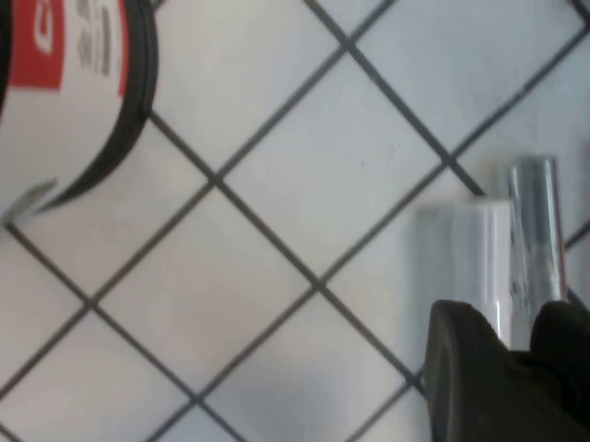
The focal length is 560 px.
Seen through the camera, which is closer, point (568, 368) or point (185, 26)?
point (568, 368)

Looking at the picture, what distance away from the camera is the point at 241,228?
0.150 metres

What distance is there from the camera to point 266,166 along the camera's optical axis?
147mm

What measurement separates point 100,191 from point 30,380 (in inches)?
2.28

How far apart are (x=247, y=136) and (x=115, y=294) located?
5.6cm

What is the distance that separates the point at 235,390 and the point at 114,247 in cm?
5.2

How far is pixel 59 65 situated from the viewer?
8.3 centimetres

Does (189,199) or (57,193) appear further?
(189,199)

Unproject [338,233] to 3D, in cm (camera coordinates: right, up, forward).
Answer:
(1.3, -0.1, 15.0)

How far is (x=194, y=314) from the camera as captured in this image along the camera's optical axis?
6.08 inches

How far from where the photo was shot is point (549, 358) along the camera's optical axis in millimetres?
108

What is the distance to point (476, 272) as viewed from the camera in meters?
0.144

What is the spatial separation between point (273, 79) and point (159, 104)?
3.0 centimetres

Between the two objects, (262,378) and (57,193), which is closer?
(57,193)

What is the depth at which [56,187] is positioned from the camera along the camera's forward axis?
10.7cm

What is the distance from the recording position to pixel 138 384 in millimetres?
158

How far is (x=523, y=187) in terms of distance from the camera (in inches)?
5.75

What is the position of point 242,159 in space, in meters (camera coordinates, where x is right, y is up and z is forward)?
(-0.012, 0.018, 0.146)

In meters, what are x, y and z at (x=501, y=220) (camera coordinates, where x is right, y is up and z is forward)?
(0.053, 0.002, 0.140)

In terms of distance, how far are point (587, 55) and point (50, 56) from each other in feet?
0.415

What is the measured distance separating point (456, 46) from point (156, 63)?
7.5 centimetres
